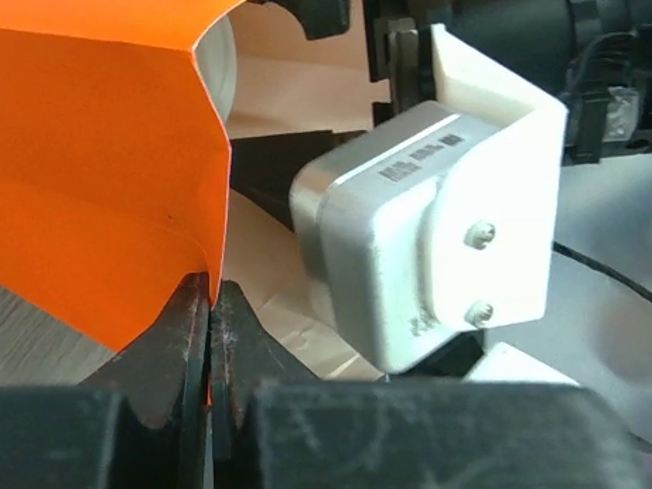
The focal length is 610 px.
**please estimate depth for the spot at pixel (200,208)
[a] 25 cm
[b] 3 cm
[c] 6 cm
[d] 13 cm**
d

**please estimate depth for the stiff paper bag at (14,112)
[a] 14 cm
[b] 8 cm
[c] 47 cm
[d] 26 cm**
a

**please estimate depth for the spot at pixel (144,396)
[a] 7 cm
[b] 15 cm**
a

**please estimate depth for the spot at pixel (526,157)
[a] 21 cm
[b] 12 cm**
b

